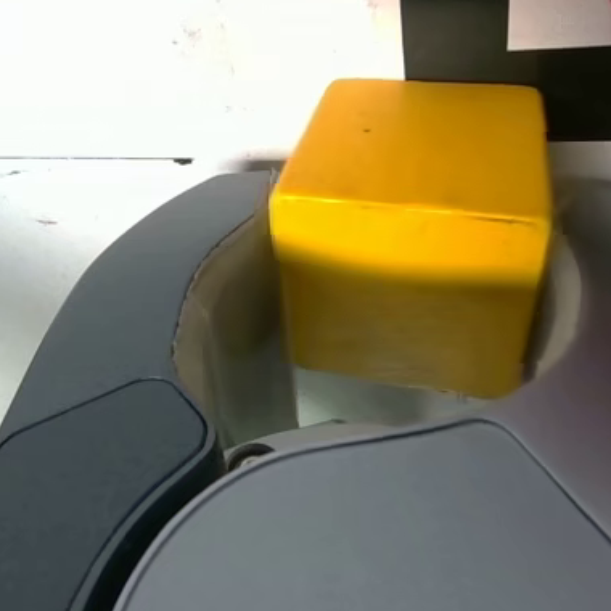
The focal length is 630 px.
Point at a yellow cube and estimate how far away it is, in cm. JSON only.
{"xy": [410, 203], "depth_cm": 9.0}
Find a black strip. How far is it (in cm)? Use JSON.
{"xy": [606, 94], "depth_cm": 11.0}
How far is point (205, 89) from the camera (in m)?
0.13
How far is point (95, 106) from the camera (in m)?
0.14
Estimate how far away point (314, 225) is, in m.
0.10
